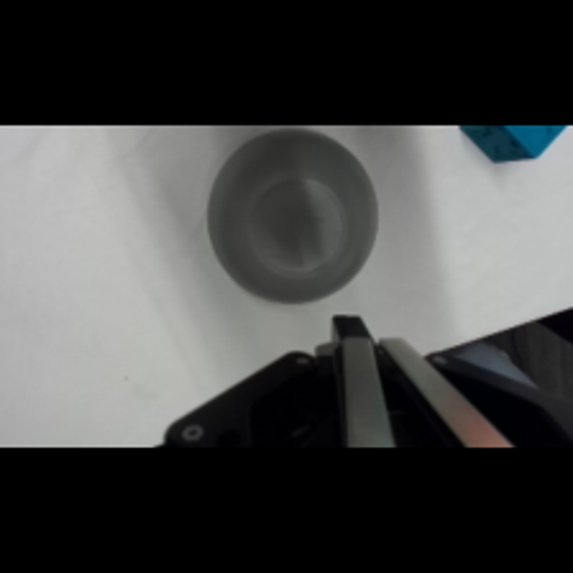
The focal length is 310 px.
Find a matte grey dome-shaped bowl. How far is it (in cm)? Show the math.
Pixel: (292, 213)
Opposite edges: (211, 217), (377, 217)
Size in the image = 377 - 211 = 166 px
Actual size ≈ 16.1 cm
Distance = focal length * actual size / size in the image = 310 * 16.1 / 166 = 30.1 cm
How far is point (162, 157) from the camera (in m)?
0.301
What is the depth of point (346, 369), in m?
0.101
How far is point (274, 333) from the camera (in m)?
0.363
